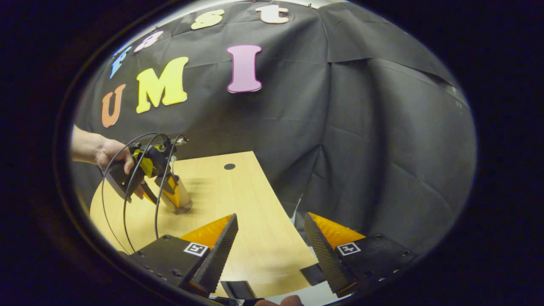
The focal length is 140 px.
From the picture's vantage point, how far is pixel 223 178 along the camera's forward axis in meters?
0.53

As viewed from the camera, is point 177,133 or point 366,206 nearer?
point 366,206

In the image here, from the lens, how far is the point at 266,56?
0.49 m

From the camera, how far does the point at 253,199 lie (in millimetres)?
435

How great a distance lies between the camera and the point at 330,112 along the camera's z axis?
0.64 meters

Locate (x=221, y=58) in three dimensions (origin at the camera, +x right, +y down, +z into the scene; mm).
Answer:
(-250, -539, 464)

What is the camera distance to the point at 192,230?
0.28 metres

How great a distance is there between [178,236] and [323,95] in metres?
0.89

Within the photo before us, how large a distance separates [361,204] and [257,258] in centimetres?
53.2

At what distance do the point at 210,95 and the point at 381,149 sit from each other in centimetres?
78.6

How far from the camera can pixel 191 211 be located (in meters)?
0.35

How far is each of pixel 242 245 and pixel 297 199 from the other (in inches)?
33.38

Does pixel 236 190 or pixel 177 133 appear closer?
pixel 236 190

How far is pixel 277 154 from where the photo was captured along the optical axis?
783 millimetres

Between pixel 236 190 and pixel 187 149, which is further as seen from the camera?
pixel 187 149

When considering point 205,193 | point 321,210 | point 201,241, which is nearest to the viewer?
point 201,241

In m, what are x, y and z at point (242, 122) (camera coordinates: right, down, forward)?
(-0.150, -0.197, 0.656)

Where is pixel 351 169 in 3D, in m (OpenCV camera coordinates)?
(0.371, 0.067, 0.570)

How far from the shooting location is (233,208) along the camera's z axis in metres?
0.39

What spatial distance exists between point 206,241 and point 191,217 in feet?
1.13

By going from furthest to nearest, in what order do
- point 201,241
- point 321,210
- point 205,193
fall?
point 321,210
point 205,193
point 201,241

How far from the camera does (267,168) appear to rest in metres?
0.82

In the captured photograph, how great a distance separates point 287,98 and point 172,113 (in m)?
0.60
